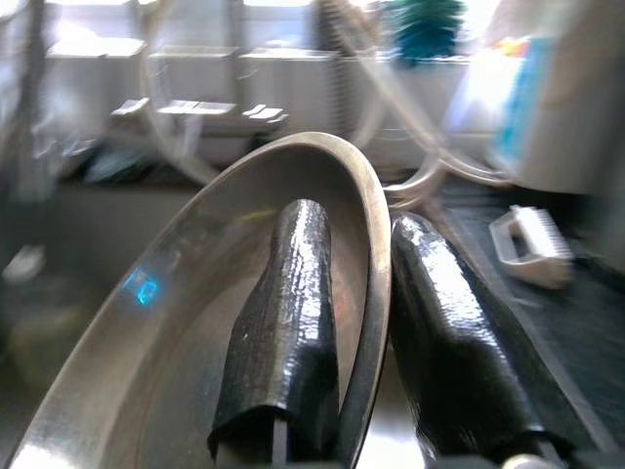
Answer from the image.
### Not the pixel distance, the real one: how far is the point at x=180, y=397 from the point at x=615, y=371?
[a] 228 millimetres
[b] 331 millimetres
[a] 228 millimetres

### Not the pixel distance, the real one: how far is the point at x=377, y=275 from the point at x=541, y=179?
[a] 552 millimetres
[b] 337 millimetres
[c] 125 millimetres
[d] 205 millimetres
[b] 337 millimetres

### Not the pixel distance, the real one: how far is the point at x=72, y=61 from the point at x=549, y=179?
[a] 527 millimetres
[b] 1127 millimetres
[a] 527 millimetres

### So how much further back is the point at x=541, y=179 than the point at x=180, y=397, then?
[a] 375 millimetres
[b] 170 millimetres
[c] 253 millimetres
[b] 170 millimetres

